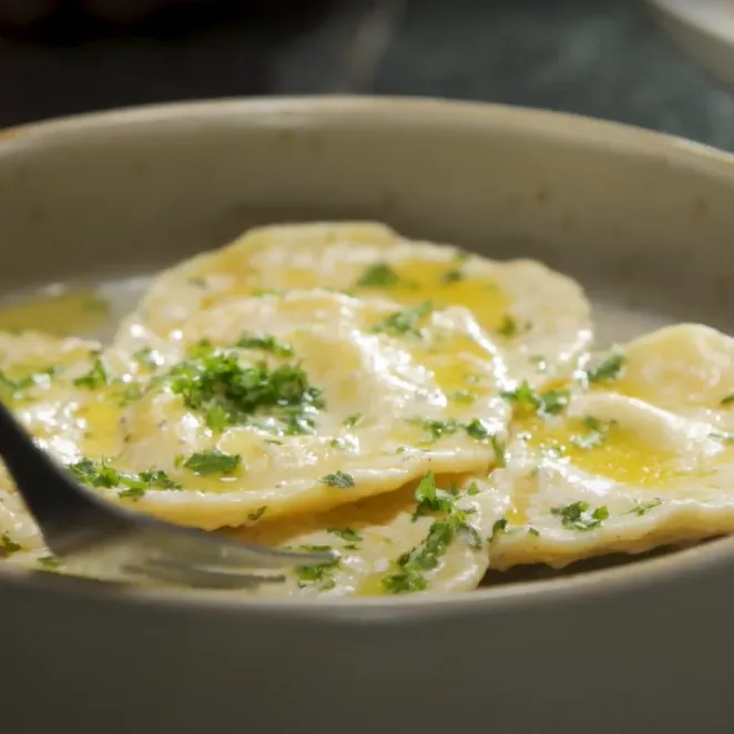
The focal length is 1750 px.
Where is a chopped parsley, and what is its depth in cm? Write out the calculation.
Pixel: (245, 391)
Opposite edges: (170, 377), (323, 406)
Apparent size = √((323 − 170)² + (406 − 377)²) = 156 px
Actual size ≈ 3.8 cm
Depth = focal length × actual size ÷ apparent size = 1750 × 3.8 ÷ 156 = 42.6 cm
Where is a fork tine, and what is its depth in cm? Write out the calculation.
Pixel: (225, 549)
Opposite edges: (143, 536), (329, 562)
Apparent size = √((329 − 143)² + (562 − 536)²) = 188 px
Actual size ≈ 3.7 cm
Depth = focal length × actual size ÷ apparent size = 1750 × 3.7 ÷ 188 = 34.4 cm
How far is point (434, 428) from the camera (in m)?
0.413
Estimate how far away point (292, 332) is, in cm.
45.3
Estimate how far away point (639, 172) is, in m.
0.502
